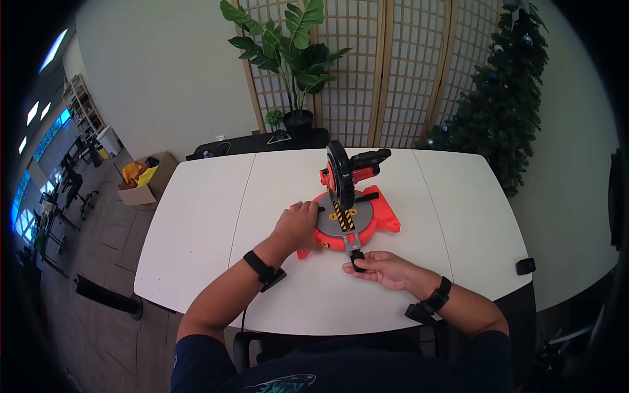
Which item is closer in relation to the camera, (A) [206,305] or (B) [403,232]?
(A) [206,305]

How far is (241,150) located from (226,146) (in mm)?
173

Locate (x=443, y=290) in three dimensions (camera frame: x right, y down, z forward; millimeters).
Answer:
(235, 171, 296)

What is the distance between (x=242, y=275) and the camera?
320mm

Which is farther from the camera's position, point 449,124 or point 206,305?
point 449,124

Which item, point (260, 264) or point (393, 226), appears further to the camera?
point (393, 226)

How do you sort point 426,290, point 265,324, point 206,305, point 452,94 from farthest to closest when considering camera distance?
point 452,94, point 265,324, point 426,290, point 206,305

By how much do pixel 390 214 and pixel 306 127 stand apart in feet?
3.034

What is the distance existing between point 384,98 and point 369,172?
0.981 meters

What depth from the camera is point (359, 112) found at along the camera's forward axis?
3.945 ft

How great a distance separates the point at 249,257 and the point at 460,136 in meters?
1.099

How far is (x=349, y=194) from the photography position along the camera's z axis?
0.361 metres

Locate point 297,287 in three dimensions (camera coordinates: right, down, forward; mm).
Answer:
(-51, 207, 442)

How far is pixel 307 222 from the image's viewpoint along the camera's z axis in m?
0.423

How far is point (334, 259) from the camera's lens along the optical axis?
0.487m

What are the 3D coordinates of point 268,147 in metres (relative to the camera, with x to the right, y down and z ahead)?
(-0.313, -0.321, 1.183)

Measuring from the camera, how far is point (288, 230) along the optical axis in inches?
15.33

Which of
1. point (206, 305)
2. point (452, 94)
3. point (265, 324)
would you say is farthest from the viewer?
point (452, 94)

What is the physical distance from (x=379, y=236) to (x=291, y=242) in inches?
9.42

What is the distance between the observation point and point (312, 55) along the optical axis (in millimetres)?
886

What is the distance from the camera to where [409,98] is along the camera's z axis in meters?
1.101

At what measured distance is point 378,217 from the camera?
465mm

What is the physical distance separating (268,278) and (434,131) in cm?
137.5
